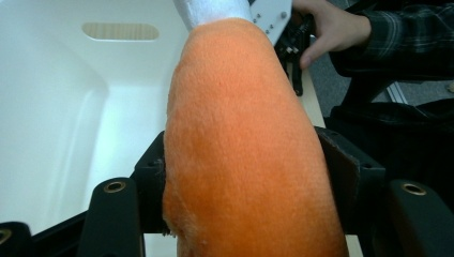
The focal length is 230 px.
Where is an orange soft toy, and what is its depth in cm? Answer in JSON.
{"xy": [250, 207], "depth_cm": 5.9}
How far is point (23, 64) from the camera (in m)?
0.233
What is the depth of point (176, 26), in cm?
26.5
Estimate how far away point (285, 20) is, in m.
0.255
